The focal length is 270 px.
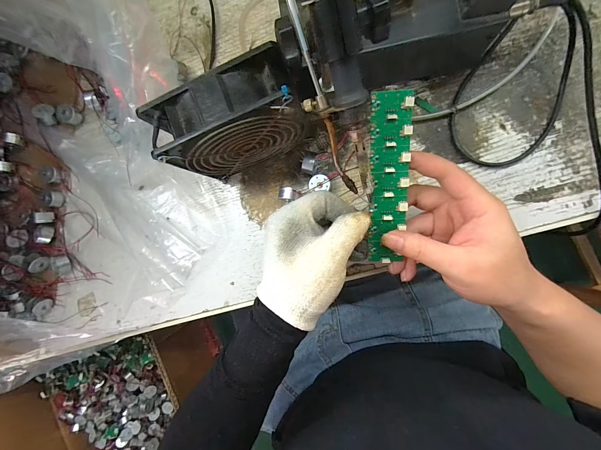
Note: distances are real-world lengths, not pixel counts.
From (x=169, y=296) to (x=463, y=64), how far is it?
41.3 cm

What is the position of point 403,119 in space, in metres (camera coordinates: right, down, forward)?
(0.078, -0.080, 0.206)

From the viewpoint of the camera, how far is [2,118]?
1.137 feet

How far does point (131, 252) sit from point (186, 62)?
9.57 inches

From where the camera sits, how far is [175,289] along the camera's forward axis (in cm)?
32.8

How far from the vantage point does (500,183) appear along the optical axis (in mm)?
275

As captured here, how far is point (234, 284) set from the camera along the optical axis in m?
0.320

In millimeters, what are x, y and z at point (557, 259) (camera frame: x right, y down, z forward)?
(775, 104, 816)

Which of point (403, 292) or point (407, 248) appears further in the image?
point (403, 292)

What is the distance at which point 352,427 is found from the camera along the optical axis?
28.4 cm

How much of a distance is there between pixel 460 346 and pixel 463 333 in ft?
0.058

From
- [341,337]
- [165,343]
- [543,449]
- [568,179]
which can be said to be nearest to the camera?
[543,449]

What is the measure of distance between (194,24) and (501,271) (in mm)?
409

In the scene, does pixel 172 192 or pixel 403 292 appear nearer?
pixel 172 192

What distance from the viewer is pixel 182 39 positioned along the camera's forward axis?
1.080 feet

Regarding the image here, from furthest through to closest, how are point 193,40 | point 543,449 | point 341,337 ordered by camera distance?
point 341,337 > point 193,40 > point 543,449

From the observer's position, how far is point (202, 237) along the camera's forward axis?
32.4 centimetres

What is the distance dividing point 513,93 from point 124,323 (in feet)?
1.667

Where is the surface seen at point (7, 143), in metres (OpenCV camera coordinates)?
(-0.369, -0.103, 0.341)

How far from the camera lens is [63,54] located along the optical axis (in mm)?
270

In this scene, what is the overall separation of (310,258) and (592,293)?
3.018 feet

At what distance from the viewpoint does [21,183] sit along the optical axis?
1.146 ft

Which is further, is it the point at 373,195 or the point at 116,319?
the point at 116,319
